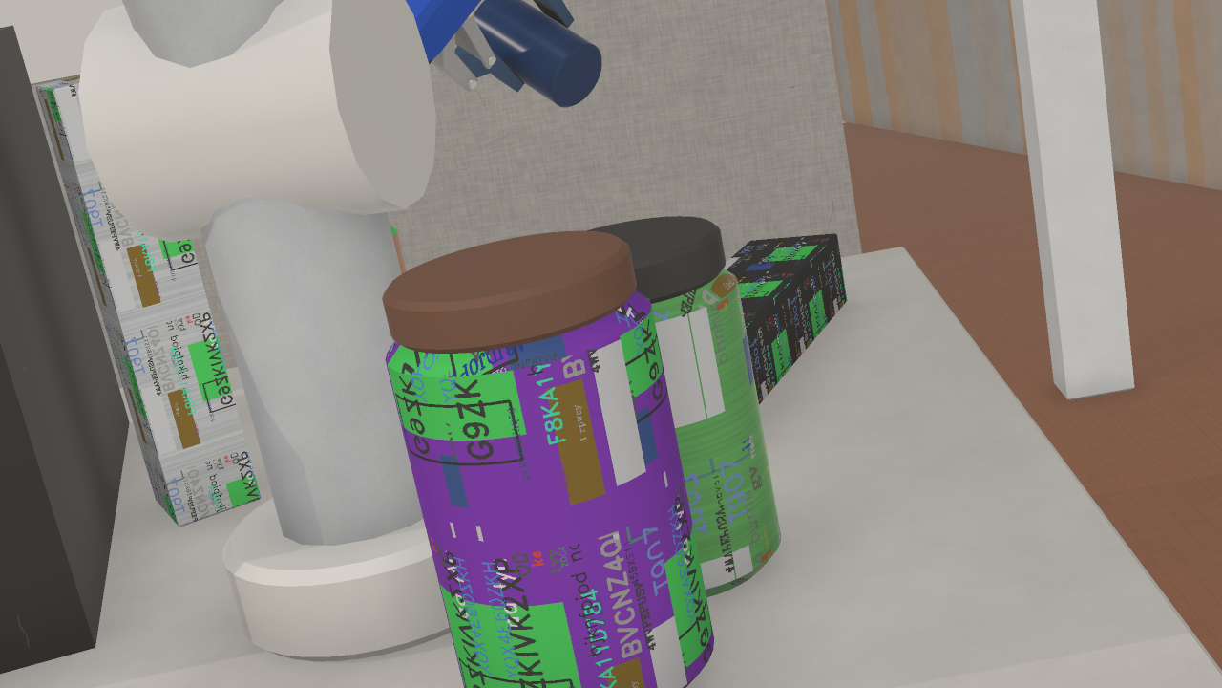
What's the depth to the cylinder at (540, 50)?
Answer:
roughly 806 mm
Of the two, the box at (156, 336) and the jar at (548, 465), which one is farther back?
Answer:
the box
For the spot at pixel (200, 387) and the spot at pixel (406, 462), which is farther from the camera?
Answer:
the spot at pixel (200, 387)
Could you work out the distance between the cylinder at (540, 50) and the jar at (548, 465)?
Answer:
roughly 413 mm
Work out how far the spot at pixel (74, 151) is from the camera's viewpoint.
Answer:
roughly 652 mm
is the spot at pixel (177, 472) more distant from the lens than the spot at pixel (638, 281)
Write 1 for yes and 0 for no.
Answer:
1
